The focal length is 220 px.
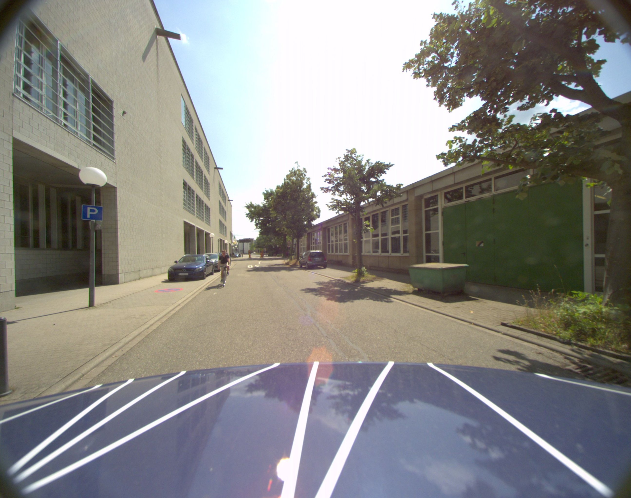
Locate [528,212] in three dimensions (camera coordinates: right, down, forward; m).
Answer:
(6.94, -1.27, 7.26)

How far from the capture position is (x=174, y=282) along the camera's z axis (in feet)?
40.6

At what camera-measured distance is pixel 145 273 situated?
13523 millimetres

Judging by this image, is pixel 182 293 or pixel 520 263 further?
pixel 182 293

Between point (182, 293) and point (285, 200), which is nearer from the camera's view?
point (182, 293)

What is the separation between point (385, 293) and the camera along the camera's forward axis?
27.3 ft

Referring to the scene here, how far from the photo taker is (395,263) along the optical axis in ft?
45.4

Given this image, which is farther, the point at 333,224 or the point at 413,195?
the point at 333,224

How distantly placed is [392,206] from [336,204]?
3.51m

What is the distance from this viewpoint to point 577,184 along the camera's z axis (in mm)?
3759

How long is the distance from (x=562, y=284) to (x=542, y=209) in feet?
7.60

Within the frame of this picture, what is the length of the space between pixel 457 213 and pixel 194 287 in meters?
12.4

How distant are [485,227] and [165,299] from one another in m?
12.3

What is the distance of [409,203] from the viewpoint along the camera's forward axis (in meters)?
12.0

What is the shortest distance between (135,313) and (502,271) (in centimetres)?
1202

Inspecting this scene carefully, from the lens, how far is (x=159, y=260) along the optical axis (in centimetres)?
1570

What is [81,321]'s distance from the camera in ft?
18.0

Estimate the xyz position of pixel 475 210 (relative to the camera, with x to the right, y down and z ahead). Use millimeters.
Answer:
(6435, -1677, 8983)

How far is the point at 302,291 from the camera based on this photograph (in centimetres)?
889

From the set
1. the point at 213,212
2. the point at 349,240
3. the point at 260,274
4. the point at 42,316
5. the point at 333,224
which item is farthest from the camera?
the point at 213,212

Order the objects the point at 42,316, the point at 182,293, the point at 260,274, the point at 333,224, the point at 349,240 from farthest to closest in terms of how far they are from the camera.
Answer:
the point at 333,224
the point at 349,240
the point at 260,274
the point at 182,293
the point at 42,316

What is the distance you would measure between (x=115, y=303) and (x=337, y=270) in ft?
43.5

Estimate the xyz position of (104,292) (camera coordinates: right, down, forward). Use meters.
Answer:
(-8.62, 1.68, 8.98)
